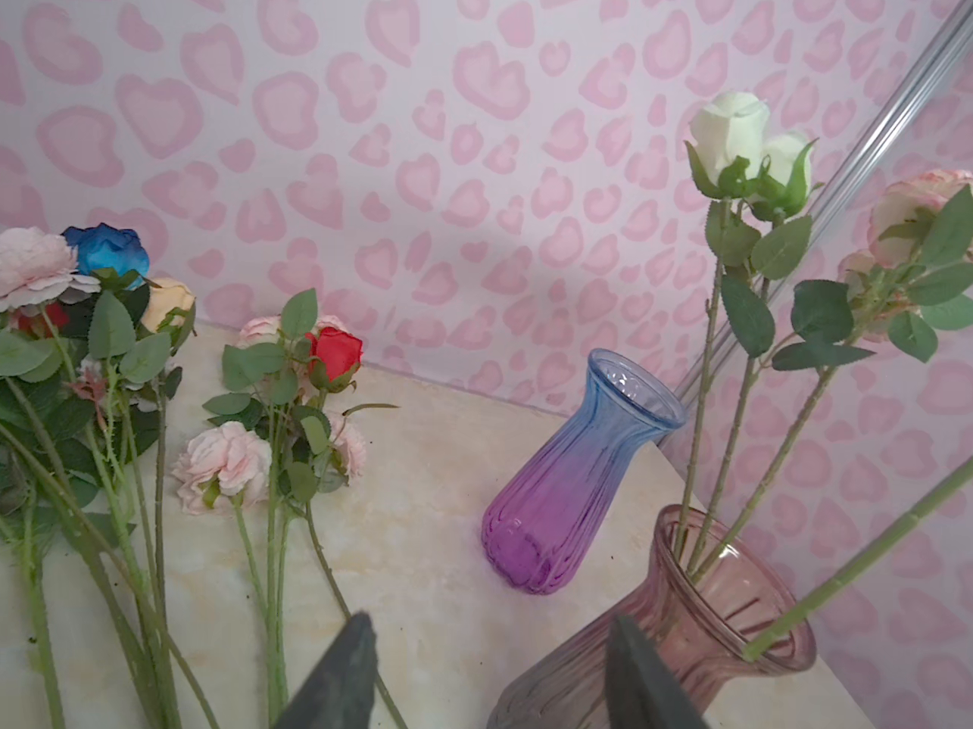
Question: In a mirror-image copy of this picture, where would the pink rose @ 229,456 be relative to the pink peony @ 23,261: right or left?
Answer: Left

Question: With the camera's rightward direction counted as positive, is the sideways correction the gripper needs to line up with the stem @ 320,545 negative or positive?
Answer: Negative

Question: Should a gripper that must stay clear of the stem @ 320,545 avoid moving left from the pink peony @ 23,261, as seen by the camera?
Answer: No

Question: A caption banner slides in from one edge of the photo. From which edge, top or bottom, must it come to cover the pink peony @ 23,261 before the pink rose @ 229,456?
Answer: Top

